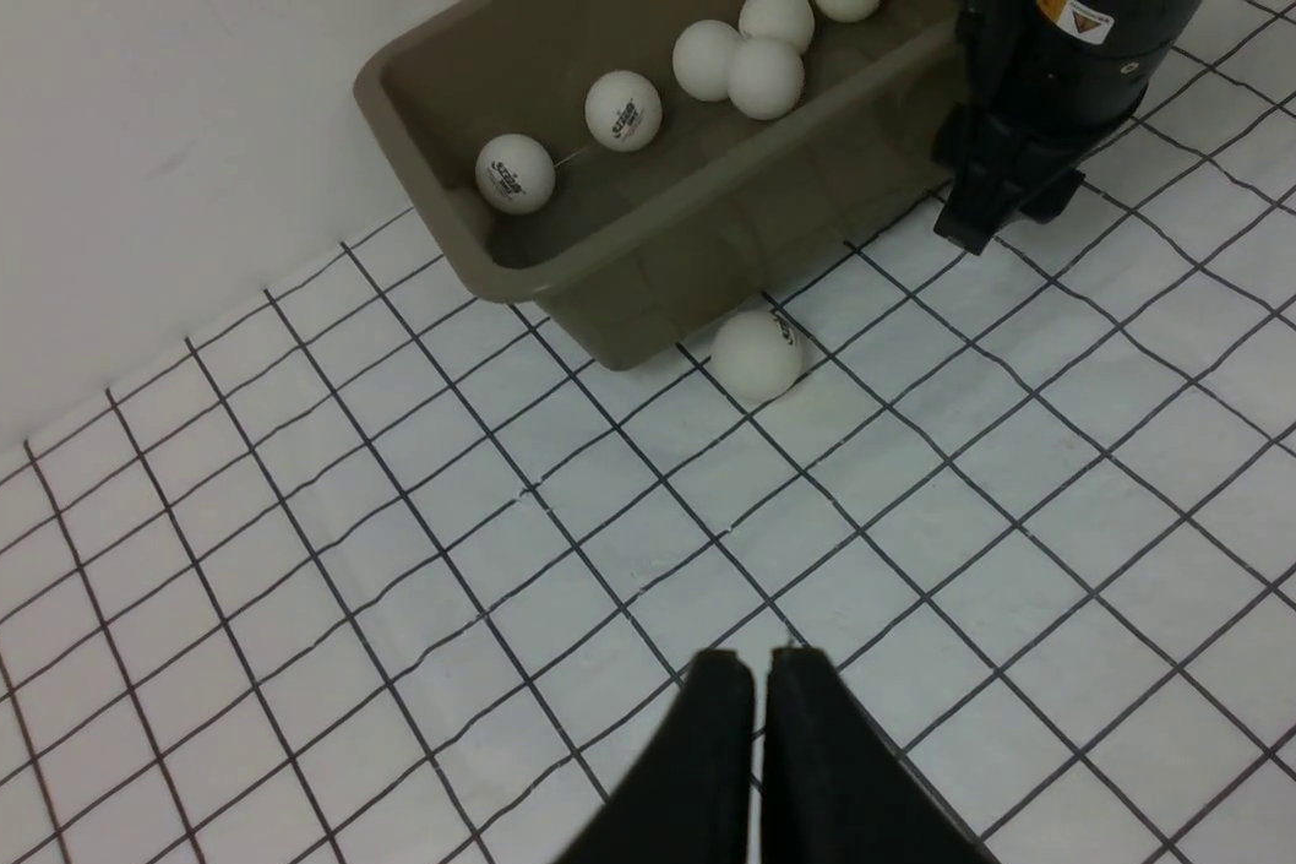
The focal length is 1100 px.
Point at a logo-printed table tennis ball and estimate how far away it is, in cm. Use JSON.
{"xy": [621, 99], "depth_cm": 54.5}
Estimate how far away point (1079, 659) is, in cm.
40.4
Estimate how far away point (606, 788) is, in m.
0.416
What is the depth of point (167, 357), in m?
0.584
